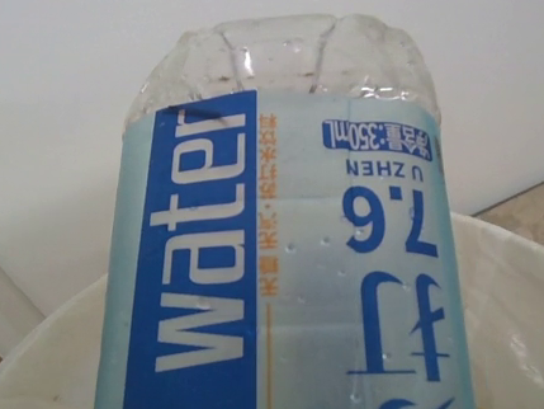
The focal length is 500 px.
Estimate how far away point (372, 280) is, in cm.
6.2
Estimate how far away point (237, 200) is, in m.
0.066
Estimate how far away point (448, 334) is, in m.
0.063
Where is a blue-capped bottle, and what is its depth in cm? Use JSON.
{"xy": [284, 405], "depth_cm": 5.7}
